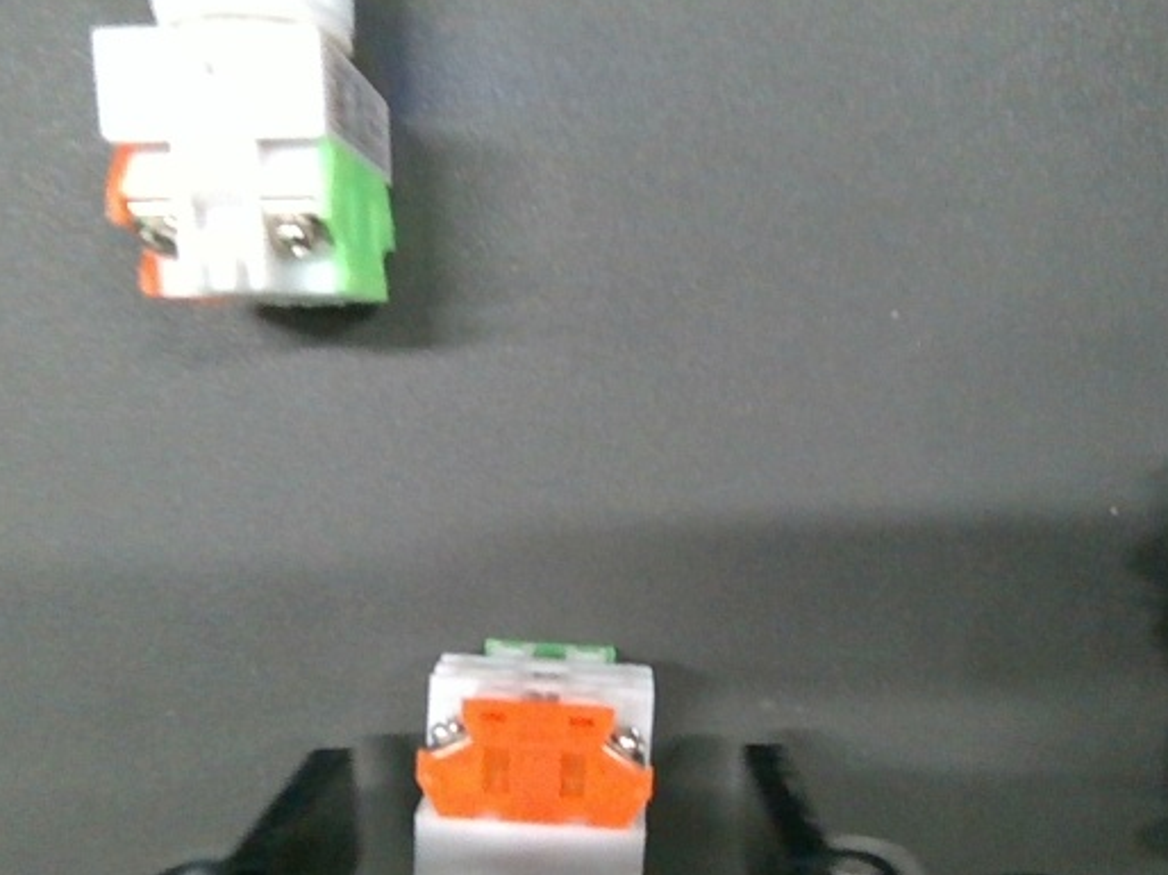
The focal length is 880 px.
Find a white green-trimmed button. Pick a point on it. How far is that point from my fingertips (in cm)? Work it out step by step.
Where the fingertips would meet: at (551, 822), depth ≈ 16.4 cm
White green-trimmed button: at (246, 162), depth ≈ 11.7 cm
Ahead = object depth - fingertip depth = 11.7 - 16.4 = -4.7 cm
Right of the fingertips ≈ -3.8 cm
Down from the fingertips ≈ -10.6 cm
Total distance = sqrt(ahead^2 + right^2 + down^2) = sqrt((-4.7)^2 + (-3.8)^2 + (-10.6)^2) = 12.2 cm
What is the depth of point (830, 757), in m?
0.167
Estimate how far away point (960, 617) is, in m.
0.162
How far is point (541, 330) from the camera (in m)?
0.155
